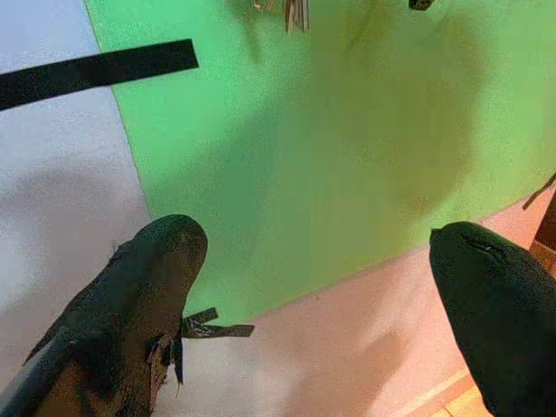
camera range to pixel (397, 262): 45 centimeters
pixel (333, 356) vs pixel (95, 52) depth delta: 28 centimeters
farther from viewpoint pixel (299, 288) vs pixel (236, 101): pixel (299, 288)
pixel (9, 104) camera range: 20 centimeters
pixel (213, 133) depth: 26 centimeters
